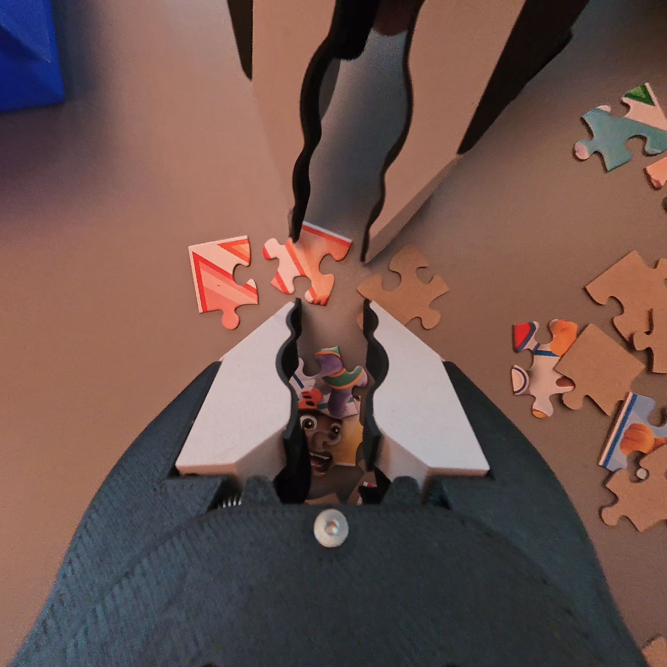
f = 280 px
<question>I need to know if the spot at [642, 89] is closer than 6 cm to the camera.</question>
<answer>No.</answer>
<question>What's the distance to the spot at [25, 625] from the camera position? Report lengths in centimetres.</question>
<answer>15.7 cm.</answer>
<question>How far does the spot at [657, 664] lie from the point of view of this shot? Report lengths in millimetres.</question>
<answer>151 mm.</answer>
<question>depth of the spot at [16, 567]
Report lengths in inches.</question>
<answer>6.2 in.</answer>
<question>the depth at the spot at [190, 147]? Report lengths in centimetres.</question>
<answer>15.5 cm.</answer>
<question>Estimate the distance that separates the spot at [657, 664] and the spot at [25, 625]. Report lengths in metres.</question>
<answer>0.348 m.</answer>
